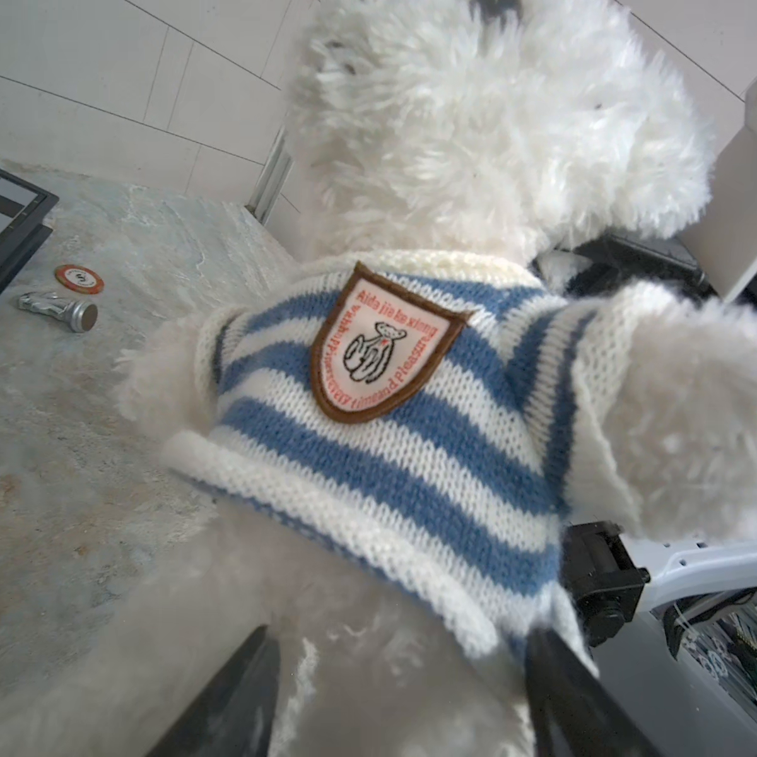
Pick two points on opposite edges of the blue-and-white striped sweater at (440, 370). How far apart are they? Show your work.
True span ≈ 7.6 cm
Edges: (367, 566), (483, 256)
Span in the image = √((483 − 367)² + (566 − 256)²) = 331 px
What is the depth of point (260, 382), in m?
0.107
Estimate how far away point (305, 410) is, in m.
0.099
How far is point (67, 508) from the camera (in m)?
0.293
